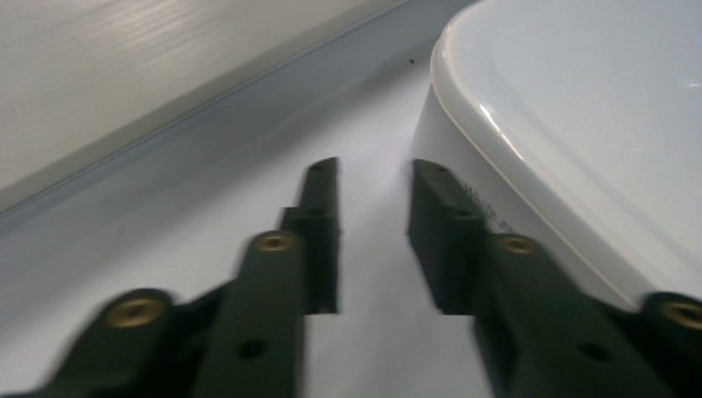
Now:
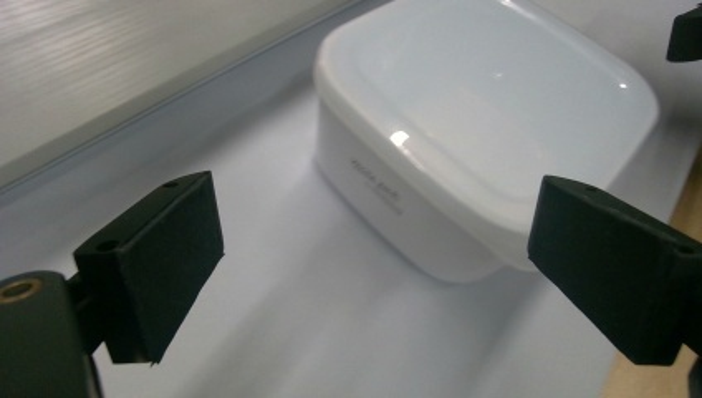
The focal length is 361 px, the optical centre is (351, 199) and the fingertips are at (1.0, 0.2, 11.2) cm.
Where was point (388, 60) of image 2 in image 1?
[529, 55]
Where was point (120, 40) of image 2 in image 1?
[194, 14]
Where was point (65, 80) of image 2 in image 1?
[134, 59]
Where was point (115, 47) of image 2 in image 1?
[188, 22]
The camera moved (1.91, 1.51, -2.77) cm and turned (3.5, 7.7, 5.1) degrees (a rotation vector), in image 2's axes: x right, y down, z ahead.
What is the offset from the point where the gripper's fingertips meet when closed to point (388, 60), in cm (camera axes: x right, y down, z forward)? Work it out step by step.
Same point in image 1: (529, 55)
Lens distortion: small
Corrected for the turn = (529, 55) rotated by (-3.5, -7.7, -5.1) degrees = (458, 75)
Parallax in x = 458 - 388 = 70 px
Pixels from centre = 458 - 351 = 107 px
Depth = (focal length · move right - pixels from centre · move ahead) / parallax = (361 · 1.91 - 107 · (-2.77)) / 70 = (689.51 - (-296.39)) / 70 = 985.9 / 70 = 14.1 cm
Right of the camera = (x - centre x) · depth / focal length = (388 - 351) · 14.1 / 361 = 1.4 cm
Down from the camera = (y - centre y) · depth / focal length = (60 - 199) · 14.1 / 361 = -5.4 cm
Offset = (right, down, depth) - fingertips = (1.4, -5.4, 14.1) - (1.0, 0.2, 11.2) = (0.4, -5.6, 2.9) cm
Would the fingertips close on that exact spot? no
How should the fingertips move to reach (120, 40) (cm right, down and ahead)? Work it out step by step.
Same point in image 1: (194, 14)
Lens distortion: small
Corrected for the turn = (194, 14) rotated by (-3.5, -7.7, -5.1) degrees = (122, 46)
Parallax in y = 46 - 40 = 6 px, too small to triangulate
Depth ≈ 18.6 cm
Right of the camera ≈ -12.1 cm
Down from the camera ≈ -8.3 cm
Offset = (right, down, depth) - fingertips = (-12.1, -8.3, 18.6) - (1.0, 0.2, 11.2) = (-13.1, -8.5, 7.4) cm
Would the fingertips close on that exact spot? no
